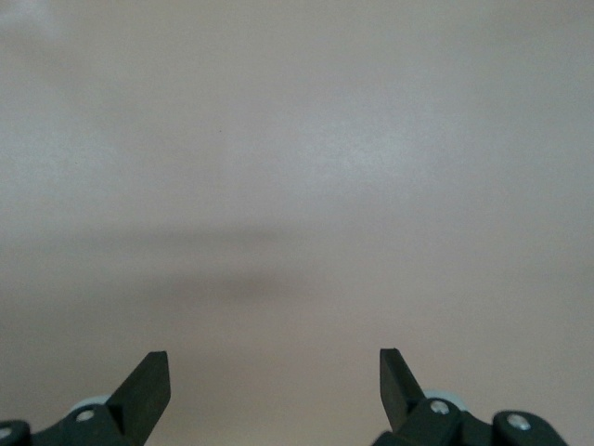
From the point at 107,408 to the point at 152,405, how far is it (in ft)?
0.074

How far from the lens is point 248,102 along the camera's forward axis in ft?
1.909

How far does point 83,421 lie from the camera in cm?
10.1

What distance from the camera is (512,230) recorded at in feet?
1.962

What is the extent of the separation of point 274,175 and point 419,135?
0.247m

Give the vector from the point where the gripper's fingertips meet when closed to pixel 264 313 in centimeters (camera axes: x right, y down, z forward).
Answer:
(-4.8, 9.3, 45.3)

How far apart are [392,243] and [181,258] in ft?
1.171

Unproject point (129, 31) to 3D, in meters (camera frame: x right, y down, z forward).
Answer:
(-0.273, -0.311, 0.573)

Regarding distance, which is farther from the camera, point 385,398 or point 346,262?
point 346,262

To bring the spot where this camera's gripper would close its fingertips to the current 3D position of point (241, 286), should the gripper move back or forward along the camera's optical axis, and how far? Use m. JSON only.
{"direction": "forward", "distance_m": 0.449}

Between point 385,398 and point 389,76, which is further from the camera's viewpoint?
point 389,76

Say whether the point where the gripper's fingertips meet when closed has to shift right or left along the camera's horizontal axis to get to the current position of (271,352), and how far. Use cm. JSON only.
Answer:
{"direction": "left", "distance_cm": 3.8}

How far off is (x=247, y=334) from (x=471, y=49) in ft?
1.962

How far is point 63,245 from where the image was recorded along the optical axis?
0.608 meters

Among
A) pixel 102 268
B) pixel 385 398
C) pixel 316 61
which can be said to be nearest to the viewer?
pixel 385 398

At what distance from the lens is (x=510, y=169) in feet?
1.928

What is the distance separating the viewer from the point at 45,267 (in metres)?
0.612

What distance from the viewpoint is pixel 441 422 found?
0.322 ft

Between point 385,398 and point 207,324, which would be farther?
point 207,324

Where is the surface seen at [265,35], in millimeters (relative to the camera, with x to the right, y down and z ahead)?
(-53, -302, 571)

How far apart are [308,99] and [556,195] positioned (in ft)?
1.443

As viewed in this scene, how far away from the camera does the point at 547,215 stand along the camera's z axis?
1.950ft

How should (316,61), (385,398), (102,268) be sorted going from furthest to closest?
1. (102,268)
2. (316,61)
3. (385,398)

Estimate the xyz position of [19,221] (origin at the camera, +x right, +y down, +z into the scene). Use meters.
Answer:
(-0.477, -0.005, 0.605)

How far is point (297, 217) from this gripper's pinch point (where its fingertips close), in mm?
443

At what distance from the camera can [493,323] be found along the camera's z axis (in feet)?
2.017

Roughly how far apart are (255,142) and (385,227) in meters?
0.256
